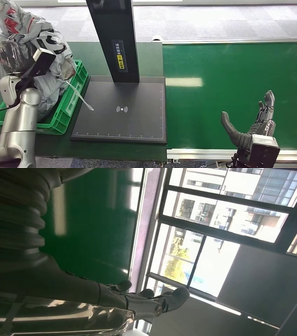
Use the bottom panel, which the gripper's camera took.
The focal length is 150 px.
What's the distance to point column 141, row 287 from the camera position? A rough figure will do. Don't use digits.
three hundred thirty-four centimetres

